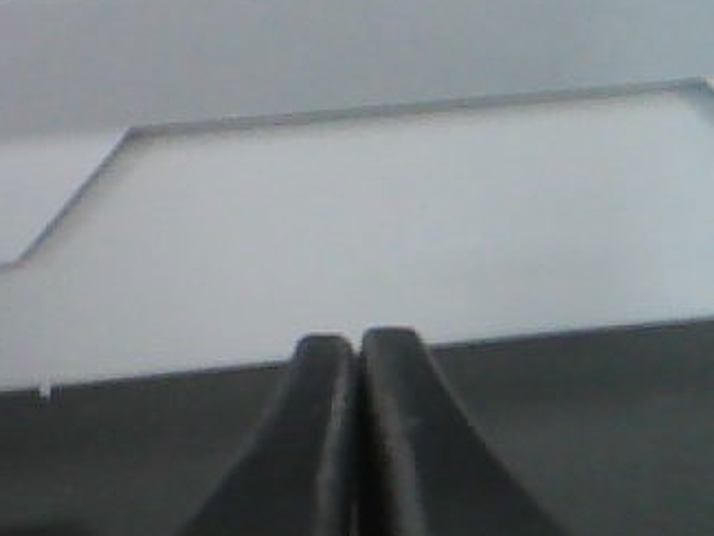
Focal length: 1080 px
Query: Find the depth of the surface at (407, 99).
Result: Approx. 36.5 inches
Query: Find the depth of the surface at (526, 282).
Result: Approx. 39.8 inches
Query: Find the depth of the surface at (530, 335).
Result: Approx. 40.5 inches
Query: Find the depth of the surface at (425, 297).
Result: Approx. 39.6 inches
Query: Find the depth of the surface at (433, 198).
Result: Approx. 38.3 inches
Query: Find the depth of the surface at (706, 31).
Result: Approx. 36.8 inches
